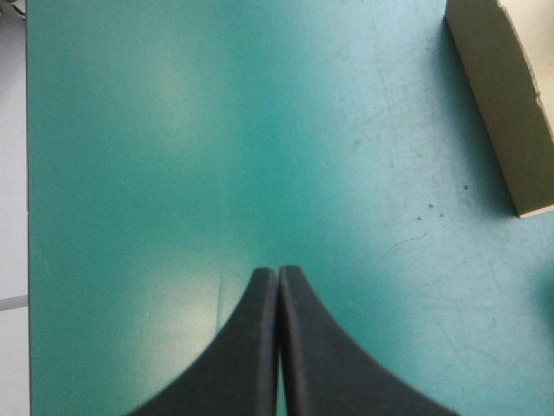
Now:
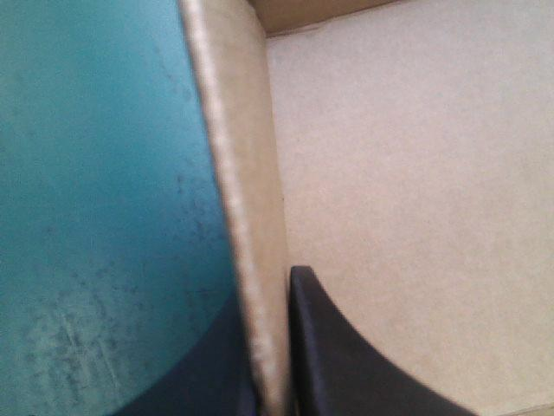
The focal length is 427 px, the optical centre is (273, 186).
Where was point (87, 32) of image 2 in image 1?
out of view
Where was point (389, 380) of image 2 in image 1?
on the gripper
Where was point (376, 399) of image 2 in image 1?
on the gripper
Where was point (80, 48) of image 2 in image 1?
out of view
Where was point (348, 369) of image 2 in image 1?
on the gripper
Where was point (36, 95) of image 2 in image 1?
out of view
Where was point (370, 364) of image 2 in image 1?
on the gripper
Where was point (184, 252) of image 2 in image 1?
out of view
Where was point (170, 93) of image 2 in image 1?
out of view
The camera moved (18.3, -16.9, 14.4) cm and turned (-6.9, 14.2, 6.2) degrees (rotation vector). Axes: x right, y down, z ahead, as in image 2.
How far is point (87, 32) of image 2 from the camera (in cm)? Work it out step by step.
Same point in image 1: out of view, so can't triangulate
Estimated depth ~ 22.6 cm
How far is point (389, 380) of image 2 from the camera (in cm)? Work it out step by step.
Same point in image 1: it moves with the camera, so can't triangulate
Estimated depth ~ 6.7 cm
